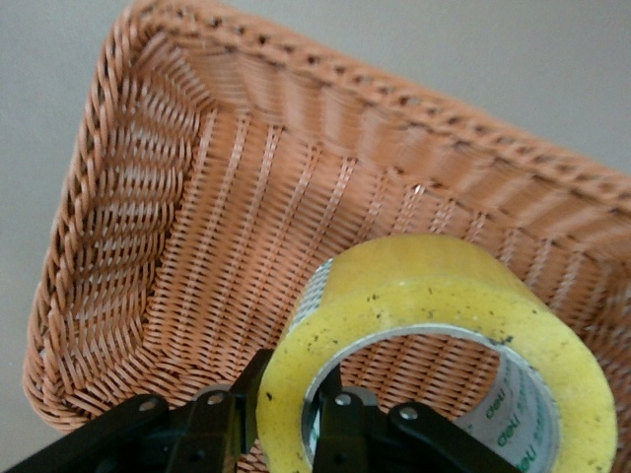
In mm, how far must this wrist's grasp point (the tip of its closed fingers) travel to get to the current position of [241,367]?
114

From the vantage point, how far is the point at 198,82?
211 millimetres

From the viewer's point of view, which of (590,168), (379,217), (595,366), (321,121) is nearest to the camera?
(595,366)

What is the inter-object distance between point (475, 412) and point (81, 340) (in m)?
0.222

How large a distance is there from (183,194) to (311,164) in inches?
3.32

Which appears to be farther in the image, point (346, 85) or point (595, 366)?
point (346, 85)

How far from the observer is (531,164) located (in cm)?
17.8

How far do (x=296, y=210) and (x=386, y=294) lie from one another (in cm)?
14.4

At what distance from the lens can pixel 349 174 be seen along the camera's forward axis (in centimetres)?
23.7

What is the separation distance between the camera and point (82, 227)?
7.75 inches

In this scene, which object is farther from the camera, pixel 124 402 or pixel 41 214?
pixel 41 214

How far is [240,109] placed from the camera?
229mm

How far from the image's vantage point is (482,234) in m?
0.238

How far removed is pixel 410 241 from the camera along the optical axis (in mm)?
139

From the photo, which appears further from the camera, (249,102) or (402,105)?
(249,102)

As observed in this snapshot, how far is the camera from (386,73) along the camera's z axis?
174 mm

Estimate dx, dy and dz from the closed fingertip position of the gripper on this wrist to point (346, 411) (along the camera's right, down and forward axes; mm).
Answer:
(19, -12, -52)

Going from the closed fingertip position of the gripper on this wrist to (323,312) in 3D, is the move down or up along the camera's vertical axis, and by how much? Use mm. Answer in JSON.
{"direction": "up", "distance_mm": 41}

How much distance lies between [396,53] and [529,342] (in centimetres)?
18.8

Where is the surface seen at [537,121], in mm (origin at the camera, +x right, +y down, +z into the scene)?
(134, -73, 232)

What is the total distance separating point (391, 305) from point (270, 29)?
0.138 metres

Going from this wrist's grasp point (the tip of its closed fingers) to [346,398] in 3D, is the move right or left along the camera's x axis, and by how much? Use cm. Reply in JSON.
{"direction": "right", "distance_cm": 1.9}

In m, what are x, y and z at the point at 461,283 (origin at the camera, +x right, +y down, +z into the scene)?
(0.039, 0.012, 0.104)

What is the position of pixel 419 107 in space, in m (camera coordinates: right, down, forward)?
(0.047, -0.062, 0.177)

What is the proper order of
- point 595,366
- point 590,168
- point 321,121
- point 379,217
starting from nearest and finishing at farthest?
point 595,366
point 590,168
point 321,121
point 379,217

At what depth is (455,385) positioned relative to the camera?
258 mm

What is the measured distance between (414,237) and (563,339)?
2.26 inches
